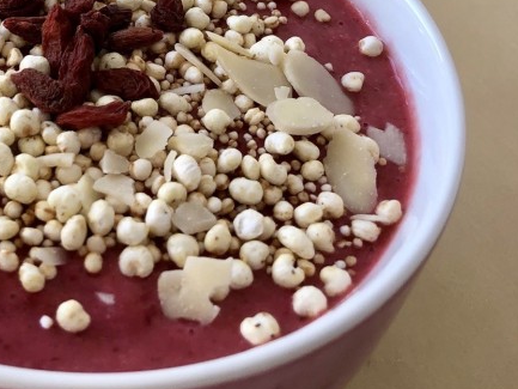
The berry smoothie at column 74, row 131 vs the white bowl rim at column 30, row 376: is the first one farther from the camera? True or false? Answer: True
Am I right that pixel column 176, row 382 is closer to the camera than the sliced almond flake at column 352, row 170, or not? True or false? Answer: True
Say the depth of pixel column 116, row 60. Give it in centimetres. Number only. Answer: 29
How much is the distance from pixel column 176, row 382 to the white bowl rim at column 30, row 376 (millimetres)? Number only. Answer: 22
